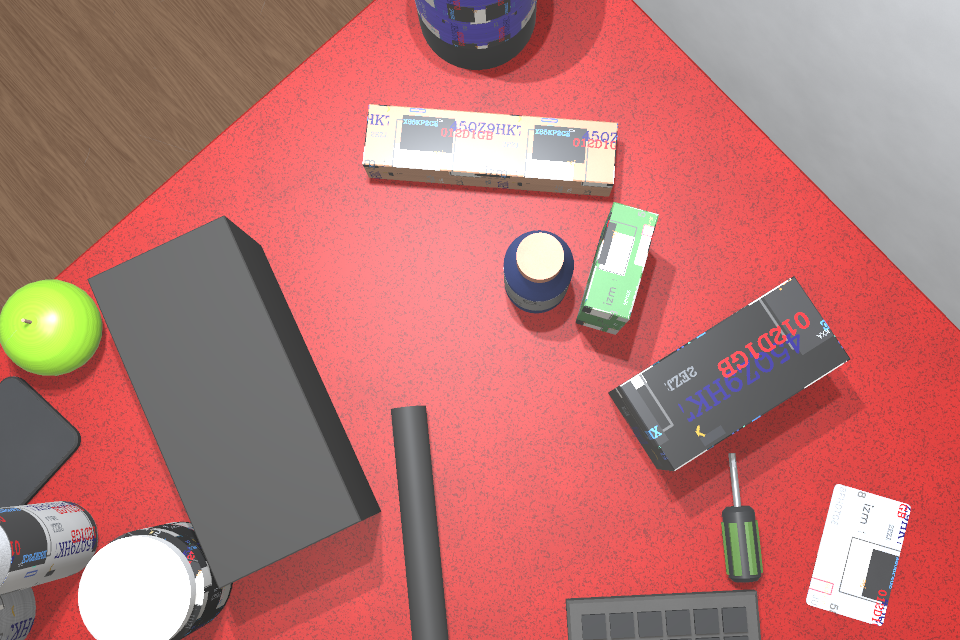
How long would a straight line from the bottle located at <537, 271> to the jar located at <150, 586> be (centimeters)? 30.8
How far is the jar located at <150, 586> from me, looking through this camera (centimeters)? 62.1
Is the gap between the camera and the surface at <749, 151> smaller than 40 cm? no
